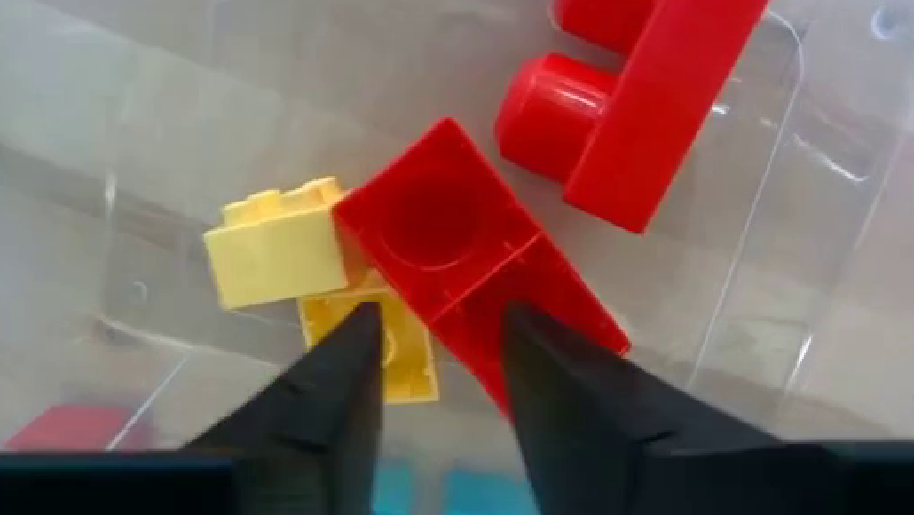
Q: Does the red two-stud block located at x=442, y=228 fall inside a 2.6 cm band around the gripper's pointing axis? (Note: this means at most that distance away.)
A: yes
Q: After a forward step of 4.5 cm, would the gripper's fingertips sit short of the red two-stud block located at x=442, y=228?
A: no
